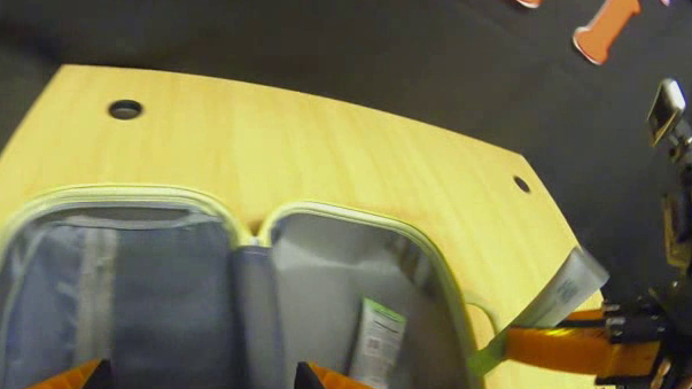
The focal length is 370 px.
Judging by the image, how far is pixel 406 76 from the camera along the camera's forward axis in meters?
0.620

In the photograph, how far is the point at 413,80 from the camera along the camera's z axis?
0.630 m

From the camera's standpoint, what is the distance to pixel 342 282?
1.221 feet

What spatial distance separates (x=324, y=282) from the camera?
365 millimetres

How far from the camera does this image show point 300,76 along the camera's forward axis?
609 mm

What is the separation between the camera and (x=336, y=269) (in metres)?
0.382

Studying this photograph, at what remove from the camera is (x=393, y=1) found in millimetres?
513

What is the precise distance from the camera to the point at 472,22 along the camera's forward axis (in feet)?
1.757

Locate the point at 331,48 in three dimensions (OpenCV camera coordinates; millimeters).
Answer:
(-7, -272, 573)

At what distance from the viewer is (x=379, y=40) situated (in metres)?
0.567
